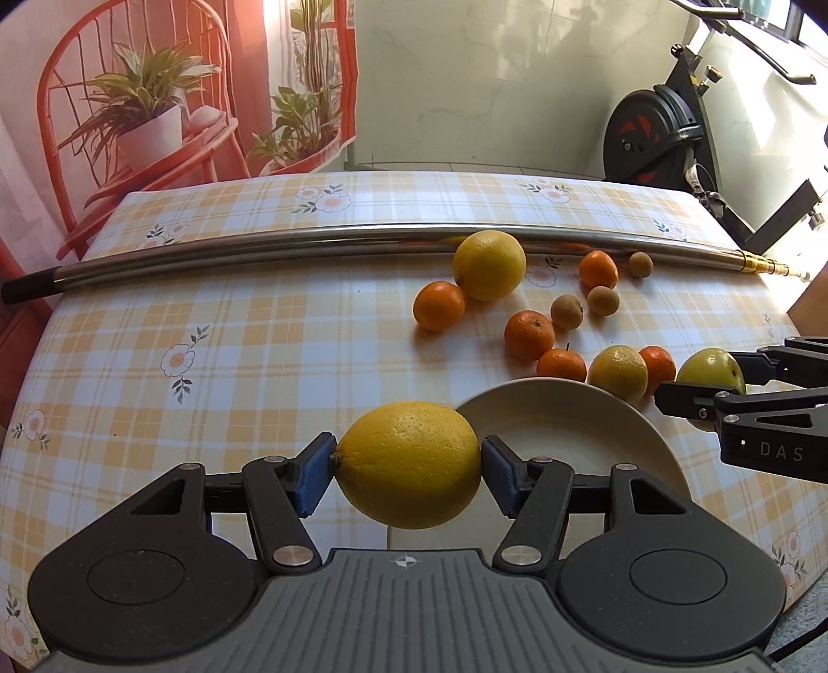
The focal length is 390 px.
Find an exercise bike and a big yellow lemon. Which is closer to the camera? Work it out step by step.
Exercise bike: pixel (658, 139), depth ≈ 90.5 cm
Big yellow lemon: pixel (408, 463), depth ≈ 12.8 cm
Comparison: 12.8 < 90.5
Answer: big yellow lemon
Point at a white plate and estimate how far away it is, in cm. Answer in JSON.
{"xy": [579, 420], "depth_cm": 24.3}
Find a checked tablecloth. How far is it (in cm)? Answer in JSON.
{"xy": [206, 352], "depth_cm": 27.6}
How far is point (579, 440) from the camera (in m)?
0.241
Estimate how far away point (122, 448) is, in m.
0.222
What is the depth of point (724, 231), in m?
0.441
